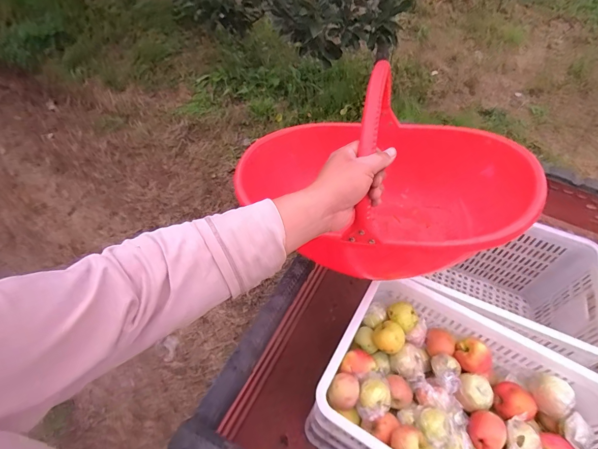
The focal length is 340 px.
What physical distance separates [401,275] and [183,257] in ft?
1.403

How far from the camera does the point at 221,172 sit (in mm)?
2174

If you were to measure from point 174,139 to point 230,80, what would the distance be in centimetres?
68.5

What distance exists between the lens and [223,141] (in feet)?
7.361

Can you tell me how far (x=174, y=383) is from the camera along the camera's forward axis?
1375 millimetres

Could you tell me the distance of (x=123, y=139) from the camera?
7.421 feet

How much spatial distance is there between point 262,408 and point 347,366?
28.2 centimetres

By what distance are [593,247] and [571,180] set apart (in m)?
0.203

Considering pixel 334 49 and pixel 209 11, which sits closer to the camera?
pixel 334 49

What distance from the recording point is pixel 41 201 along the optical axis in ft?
6.376

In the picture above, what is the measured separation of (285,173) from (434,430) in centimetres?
58.8

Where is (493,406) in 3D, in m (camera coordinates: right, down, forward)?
(0.411, 0.385, 0.723)

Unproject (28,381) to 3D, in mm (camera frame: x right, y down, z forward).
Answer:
(-189, 109, 239)

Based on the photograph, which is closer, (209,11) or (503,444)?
(503,444)

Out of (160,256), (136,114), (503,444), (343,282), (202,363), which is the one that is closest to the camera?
(160,256)

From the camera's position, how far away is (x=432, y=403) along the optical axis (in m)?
0.705

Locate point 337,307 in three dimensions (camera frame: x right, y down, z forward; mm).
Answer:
(119, 260, 1065)

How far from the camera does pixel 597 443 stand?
65.2 cm

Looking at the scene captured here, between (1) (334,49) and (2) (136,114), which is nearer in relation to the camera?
(1) (334,49)

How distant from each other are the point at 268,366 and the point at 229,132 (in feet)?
5.854

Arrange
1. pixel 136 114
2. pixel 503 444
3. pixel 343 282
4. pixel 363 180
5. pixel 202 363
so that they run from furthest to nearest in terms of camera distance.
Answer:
pixel 136 114 → pixel 202 363 → pixel 343 282 → pixel 503 444 → pixel 363 180

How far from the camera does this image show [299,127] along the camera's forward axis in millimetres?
744

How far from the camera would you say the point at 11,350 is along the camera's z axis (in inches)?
8.94
